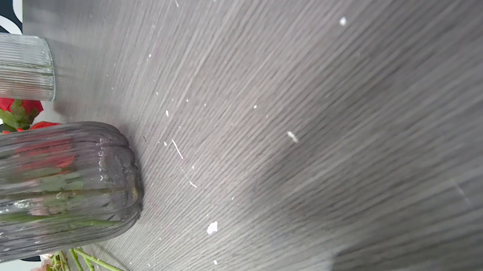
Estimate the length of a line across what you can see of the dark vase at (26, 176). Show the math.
Physical span: about 8.4 cm
Opposite edges: (19, 132), (40, 253)
Span in the image = sqrt((40 - 19)^2 + (253 - 132)^2) = 123 px
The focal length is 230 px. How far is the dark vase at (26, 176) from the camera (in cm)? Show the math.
Depth = focal length * physical span / span in the image = 230 * 8.4 / 123 = 15.7 cm
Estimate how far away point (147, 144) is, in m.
0.189
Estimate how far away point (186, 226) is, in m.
0.169
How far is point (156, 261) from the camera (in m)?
0.214
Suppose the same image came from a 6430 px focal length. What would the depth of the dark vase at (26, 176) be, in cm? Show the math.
Depth = focal length * physical span / span in the image = 6430 * 8.4 / 123 = 439.1 cm
